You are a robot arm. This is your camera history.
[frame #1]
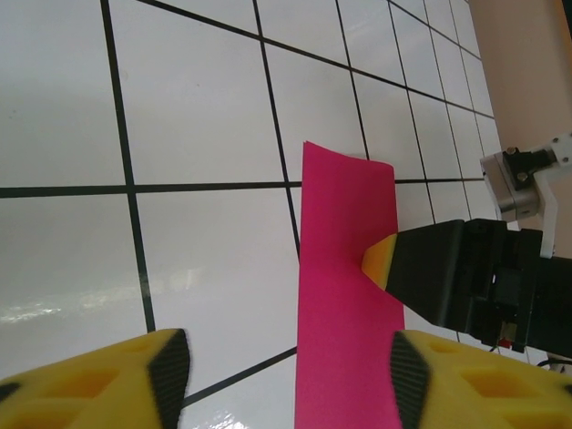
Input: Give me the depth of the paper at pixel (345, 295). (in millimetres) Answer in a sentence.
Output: The camera is 253 mm from the paper at pixel (345, 295).
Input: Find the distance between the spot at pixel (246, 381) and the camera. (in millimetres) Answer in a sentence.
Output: That's 187 mm.
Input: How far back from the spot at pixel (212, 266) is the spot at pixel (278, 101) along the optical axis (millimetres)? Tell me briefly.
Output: Close to 56 mm.
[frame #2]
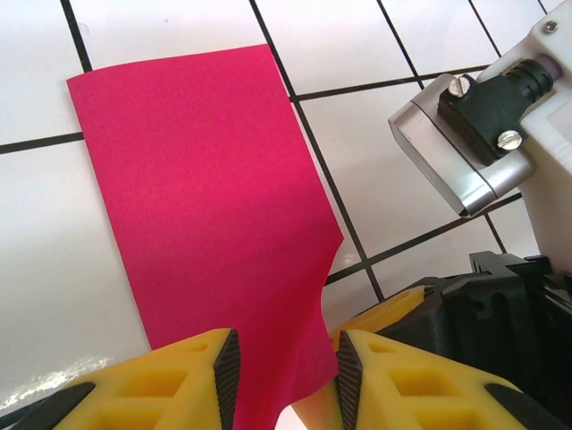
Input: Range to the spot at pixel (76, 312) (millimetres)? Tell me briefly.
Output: Close to 136 mm.
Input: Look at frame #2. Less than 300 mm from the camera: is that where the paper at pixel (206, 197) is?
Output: yes
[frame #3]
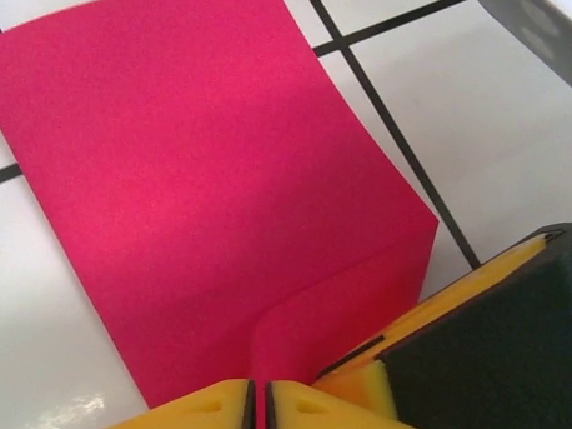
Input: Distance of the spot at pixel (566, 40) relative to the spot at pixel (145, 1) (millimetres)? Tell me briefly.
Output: Estimated: 119 mm.
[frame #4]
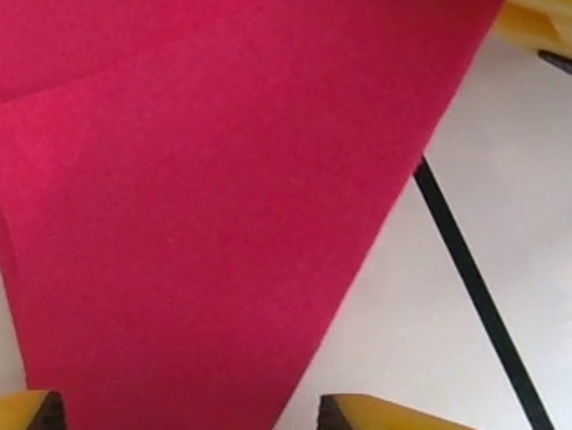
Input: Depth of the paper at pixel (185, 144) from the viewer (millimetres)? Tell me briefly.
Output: Close to 113 mm.
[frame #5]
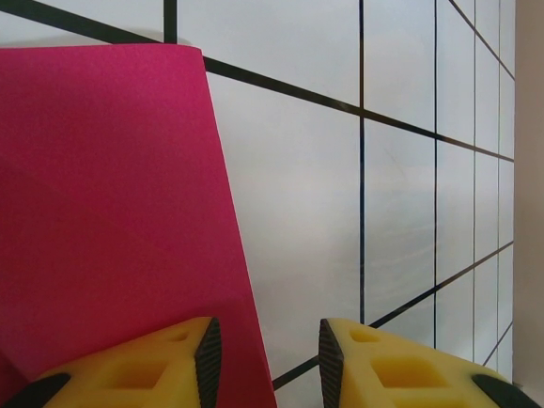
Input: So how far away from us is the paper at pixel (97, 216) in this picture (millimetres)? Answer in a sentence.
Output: I'd estimate 78 mm.
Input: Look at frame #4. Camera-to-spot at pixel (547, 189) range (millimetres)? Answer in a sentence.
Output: It's roughly 148 mm from the lens.
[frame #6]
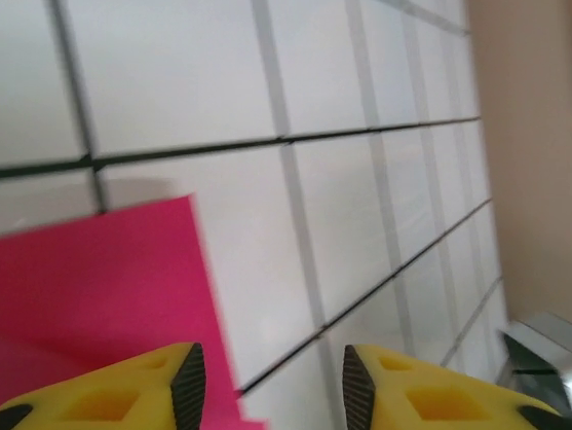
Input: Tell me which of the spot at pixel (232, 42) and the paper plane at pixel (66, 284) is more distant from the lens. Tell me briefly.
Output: Probably the spot at pixel (232, 42).
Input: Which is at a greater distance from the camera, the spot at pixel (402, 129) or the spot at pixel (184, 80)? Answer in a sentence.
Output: The spot at pixel (402, 129) lies farther out.
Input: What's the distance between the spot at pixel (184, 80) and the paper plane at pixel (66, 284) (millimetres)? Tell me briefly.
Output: Around 86 mm, point to point.
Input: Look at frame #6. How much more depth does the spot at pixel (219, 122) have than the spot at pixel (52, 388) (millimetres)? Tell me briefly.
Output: Around 99 mm deeper.
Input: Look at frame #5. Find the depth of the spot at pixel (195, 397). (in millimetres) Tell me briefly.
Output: About 69 mm.
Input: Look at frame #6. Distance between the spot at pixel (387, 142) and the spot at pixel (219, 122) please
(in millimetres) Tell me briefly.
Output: 162 mm
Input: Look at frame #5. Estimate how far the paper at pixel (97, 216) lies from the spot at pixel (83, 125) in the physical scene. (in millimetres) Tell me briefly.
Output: Around 19 mm, point to point.
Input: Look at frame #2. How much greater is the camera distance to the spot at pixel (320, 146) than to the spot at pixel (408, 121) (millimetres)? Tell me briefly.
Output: Around 85 mm, I think.
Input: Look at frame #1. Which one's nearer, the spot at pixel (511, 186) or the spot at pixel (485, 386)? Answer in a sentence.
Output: That would be the spot at pixel (485, 386).
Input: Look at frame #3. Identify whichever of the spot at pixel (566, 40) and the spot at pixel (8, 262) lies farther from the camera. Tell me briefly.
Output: Farther: the spot at pixel (8, 262)
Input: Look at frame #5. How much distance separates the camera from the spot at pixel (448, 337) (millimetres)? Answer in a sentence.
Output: The spot at pixel (448, 337) sits about 270 mm away.
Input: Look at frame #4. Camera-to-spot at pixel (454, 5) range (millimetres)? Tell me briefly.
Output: About 95 mm.
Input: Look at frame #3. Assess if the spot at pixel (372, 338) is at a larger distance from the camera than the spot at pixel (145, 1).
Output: no
